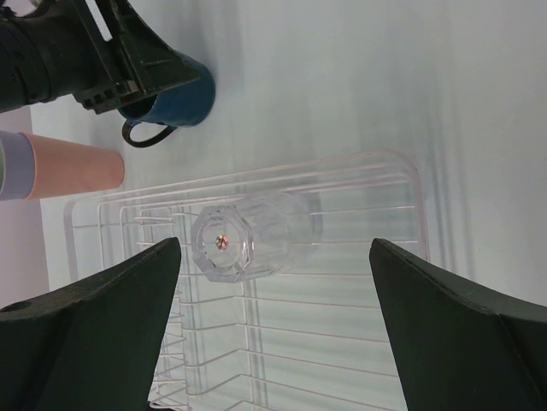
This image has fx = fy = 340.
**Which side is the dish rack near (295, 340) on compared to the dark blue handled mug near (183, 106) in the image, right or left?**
right

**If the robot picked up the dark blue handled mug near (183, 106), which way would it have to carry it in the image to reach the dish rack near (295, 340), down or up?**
down

